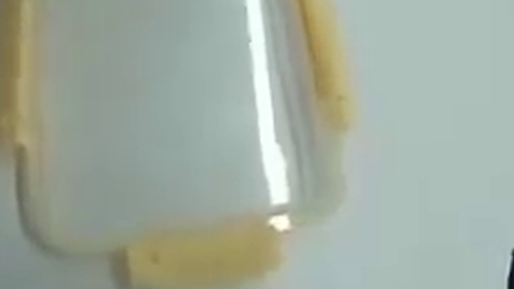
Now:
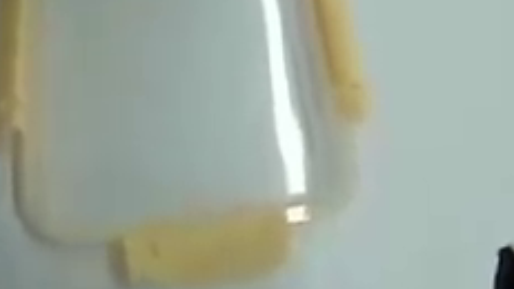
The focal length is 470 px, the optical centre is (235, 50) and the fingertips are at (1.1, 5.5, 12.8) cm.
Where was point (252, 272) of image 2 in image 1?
[245, 278]
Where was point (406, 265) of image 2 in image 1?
[391, 268]
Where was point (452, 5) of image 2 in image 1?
[435, 17]
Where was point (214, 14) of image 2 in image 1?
[204, 30]
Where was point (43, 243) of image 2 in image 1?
[48, 253]
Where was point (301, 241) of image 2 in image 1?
[290, 247]
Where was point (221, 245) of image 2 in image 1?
[216, 252]
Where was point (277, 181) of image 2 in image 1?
[262, 191]
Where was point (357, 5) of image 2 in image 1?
[342, 20]
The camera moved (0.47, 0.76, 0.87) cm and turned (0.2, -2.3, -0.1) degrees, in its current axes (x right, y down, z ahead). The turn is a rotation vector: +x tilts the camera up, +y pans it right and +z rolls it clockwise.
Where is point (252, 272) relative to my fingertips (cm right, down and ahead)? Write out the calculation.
In image 1: (245, 278)
Lens distortion: large, but it mostly cancels out here
Corrected for the turn = (245, 278) rotated by (-0.2, 2.3, 0.1) degrees = (264, 280)
Disparity in x = 264 - 252 = 12 px
Pixels from centre = 264 - 235 = 29 px
Depth = (focal length * move right - pixels from centre * move ahead) / disparity = (470 * 0.47 - 29 * 0.87) / 12 = (220.9 - 25.23) / 12 = 195.67 / 12 = 16.3 cm
Right of the camera ≈ 0.6 cm
Down from the camera ≈ 8.4 cm
From the fingertips = (right, down, depth) - fingertips = (0.6, 8.4, 16.3) - (1.1, 5.5, 12.8) = (-0.5, 2.9, 3.5) cm
Between the fingers? no
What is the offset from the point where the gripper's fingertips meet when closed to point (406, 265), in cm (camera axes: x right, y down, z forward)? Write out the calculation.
In image 1: (391, 268)
Lens distortion: too large to triangulate
Depth by eye ≈ 18.3 cm
Right of the camera ≈ 7.5 cm
Down from the camera ≈ 9.6 cm
From the fingertips = (right, down, depth) - fingertips = (7.5, 9.6, 18.3) - (1.1, 5.5, 12.8) = (6.4, 4.1, 5.5) cm
Between the fingers? no
